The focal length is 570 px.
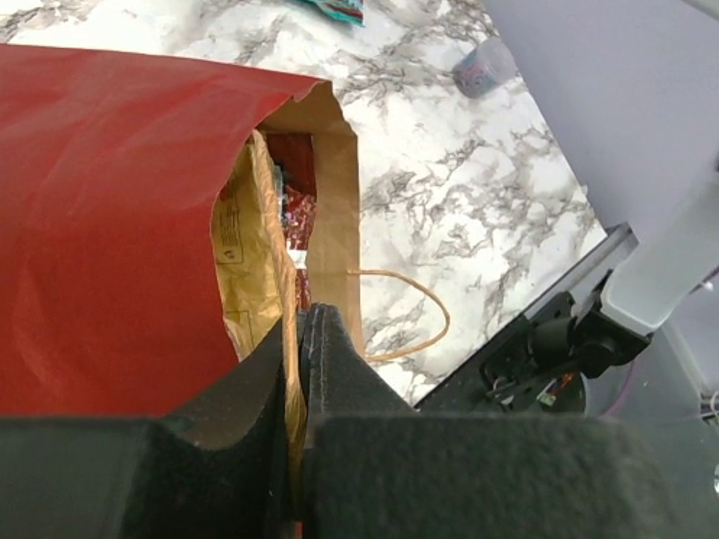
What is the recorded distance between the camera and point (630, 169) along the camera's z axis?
819mm

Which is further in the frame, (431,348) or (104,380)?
(431,348)

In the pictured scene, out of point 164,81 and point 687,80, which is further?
point 687,80

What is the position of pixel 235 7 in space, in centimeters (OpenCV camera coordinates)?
(-12.8, -26.9, 56.5)

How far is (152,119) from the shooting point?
0.612 feet

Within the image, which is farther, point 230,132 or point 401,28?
point 401,28

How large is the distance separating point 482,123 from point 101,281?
26.05 inches

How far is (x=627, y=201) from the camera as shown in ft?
2.773

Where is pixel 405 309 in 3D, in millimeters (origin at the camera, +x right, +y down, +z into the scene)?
(47, 41, 593)

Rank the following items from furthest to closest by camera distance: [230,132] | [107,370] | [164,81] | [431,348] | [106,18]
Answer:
[431,348] > [106,18] > [164,81] > [230,132] > [107,370]

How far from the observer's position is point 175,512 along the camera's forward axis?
3.8cm

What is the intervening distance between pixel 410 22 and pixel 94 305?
0.661 metres

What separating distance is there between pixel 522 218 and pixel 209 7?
45.3cm

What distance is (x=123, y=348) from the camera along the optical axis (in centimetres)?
15.5

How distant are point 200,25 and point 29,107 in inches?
15.22

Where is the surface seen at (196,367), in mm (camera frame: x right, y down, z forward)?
(-44, 27, 153)

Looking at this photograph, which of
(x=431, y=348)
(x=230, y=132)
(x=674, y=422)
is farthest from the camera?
(x=674, y=422)

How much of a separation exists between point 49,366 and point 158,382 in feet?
0.108

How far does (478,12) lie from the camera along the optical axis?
2.646 ft

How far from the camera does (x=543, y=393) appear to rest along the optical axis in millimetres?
677

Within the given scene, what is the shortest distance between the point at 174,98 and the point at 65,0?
37.3 centimetres

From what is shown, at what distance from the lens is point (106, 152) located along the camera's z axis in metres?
0.175

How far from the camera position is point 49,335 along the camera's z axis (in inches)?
6.20
